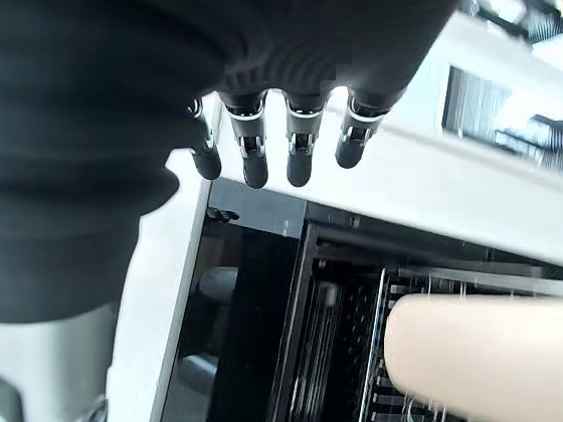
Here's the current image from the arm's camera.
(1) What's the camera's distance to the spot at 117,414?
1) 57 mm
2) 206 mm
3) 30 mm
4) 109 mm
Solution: 2) 206 mm
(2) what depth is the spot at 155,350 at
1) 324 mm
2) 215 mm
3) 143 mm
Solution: 2) 215 mm
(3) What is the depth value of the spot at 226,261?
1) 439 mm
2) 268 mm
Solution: 2) 268 mm
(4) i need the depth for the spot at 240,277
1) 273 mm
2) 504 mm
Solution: 1) 273 mm
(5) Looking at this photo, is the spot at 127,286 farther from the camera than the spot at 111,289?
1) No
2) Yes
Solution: 2) Yes
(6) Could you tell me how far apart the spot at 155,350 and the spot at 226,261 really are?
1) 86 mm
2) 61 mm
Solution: 1) 86 mm
